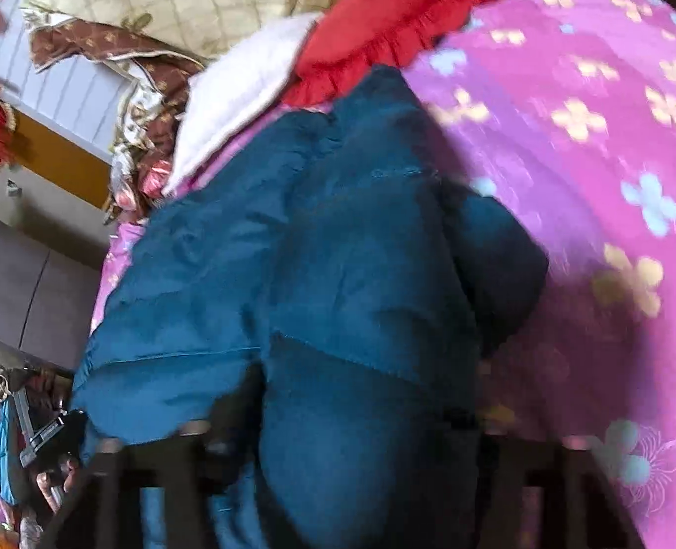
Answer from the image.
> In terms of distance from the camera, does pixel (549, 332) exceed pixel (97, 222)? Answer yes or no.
no
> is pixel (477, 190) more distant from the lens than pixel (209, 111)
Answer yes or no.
no
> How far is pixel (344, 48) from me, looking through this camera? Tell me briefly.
About 0.277 m.
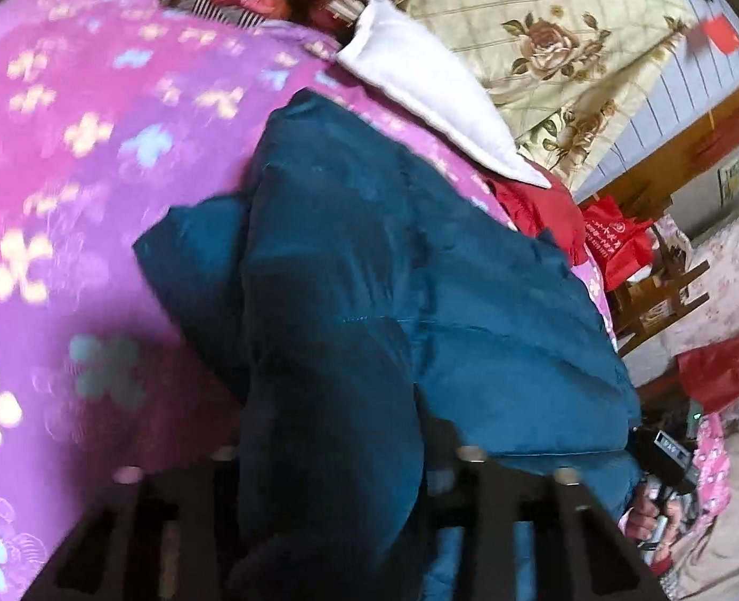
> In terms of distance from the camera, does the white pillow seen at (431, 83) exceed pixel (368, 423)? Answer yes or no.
yes
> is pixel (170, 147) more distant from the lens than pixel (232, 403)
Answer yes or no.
yes
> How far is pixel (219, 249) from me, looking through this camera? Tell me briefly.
About 0.140 m.
